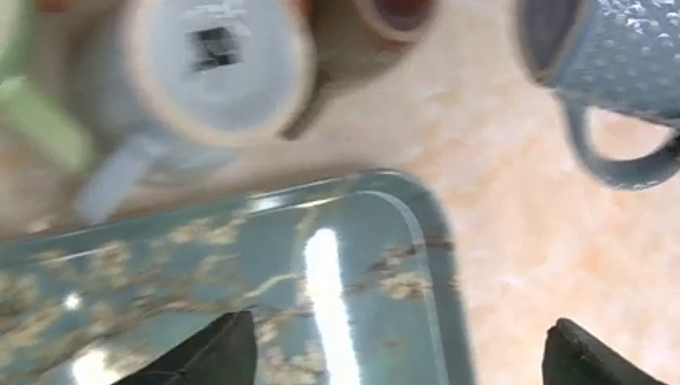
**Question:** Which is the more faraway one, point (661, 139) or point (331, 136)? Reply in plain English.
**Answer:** The more distant is point (661, 139).

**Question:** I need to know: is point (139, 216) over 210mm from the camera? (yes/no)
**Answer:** yes

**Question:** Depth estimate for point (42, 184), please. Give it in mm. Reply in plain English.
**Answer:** Somewhere near 312mm.

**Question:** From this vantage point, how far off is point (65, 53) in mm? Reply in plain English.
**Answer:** About 317mm.

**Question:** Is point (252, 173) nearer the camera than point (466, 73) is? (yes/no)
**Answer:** yes

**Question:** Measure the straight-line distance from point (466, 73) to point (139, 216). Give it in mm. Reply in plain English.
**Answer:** approx 205mm

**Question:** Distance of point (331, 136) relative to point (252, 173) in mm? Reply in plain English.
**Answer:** Straight line: 48mm.

